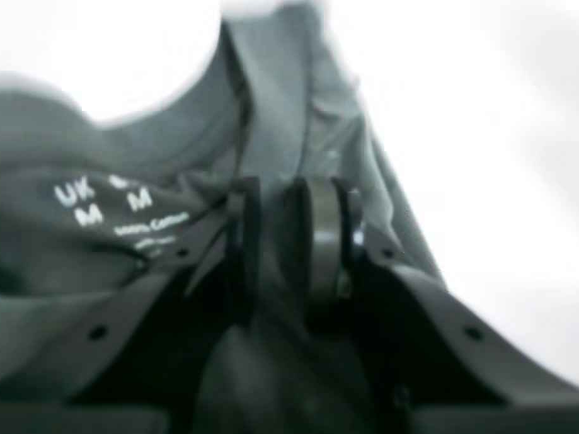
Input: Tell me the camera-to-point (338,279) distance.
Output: 0.089 meters
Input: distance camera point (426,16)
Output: 0.147 meters
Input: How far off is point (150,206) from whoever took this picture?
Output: 0.120 meters
